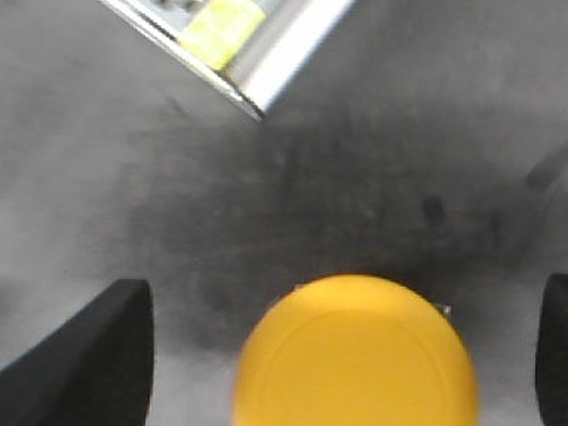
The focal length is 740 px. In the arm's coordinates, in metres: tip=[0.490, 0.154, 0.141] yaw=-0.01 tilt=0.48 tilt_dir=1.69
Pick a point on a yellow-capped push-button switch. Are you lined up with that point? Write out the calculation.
Yellow-capped push-button switch: at (358, 395)
Going straight down, the gripper lands at: (346, 331)
Offset right in the image ≈ 0.002 m
Offset up in the image ≈ -0.010 m
Image right, in the arm's axes = (cos(yaw), sin(yaw)) = (cos(-0.01), sin(-0.01)) = (1.000, -0.010)
Image up, in the arm's axes = (-sin(yaw), cos(yaw)) = (0.010, 1.000)
Move = offset right × image right + offset up × image up = 0.002 × (1.000, -0.010) + (-0.010) × (0.010, 1.000) = (0.002, -0.010) m
Goal = tip + move = (0.490, 0.154) + (0.002, -0.010) = (0.492, 0.144) m
Distance to move = √(0.002² + (-0.010)²) = 0.010 m
Lined up (within 0.02 m)? 0.010 < 0.02, so yes
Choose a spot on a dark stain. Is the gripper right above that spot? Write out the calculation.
Dark stain: at (549, 168)
Going straight down, the gripper lands at: (346, 331)
Offset right in the image ≈ 0.051 m
Offset up in the image ≈ 0.034 m
Image right, in the arm's axes = (cos(yaw), sin(yaw)) = (cos(-0.01), sin(-0.01)) = (1.000, -0.010)
Image up, in the arm's axes = (-sin(yaw), cos(yaw)) = (0.010, 1.000)
Move = offset right × image right + offset up × image up = 0.051 × (1.000, -0.010) + 0.034 × (0.010, 1.000) = (0.051, 0.033) m
Goal = tip + move = (0.490, 0.154) + (0.051, 0.033) = (0.541, 0.187) m
Distance to move = √(0.051² + 0.033²) = 0.061 m
Lined up (within 0.02 m)? 0.061 ≥ 0.02, so no
